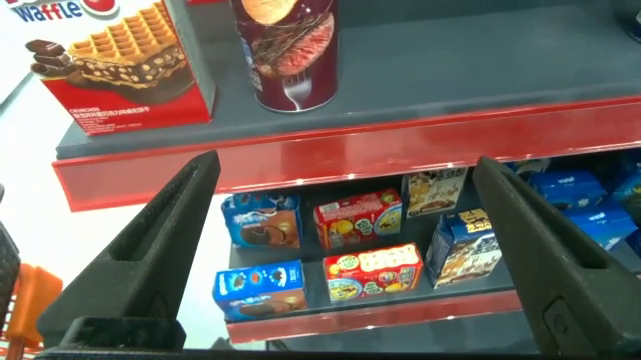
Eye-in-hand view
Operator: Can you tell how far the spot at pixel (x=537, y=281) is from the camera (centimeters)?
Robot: about 8.9 centimeters
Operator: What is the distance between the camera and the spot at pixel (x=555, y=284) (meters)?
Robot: about 0.082 meters
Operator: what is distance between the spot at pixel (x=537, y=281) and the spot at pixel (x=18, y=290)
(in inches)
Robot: about 16.0 inches
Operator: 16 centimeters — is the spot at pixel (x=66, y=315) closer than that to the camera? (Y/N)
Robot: Y
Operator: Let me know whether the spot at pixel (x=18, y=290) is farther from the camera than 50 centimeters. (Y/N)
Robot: N
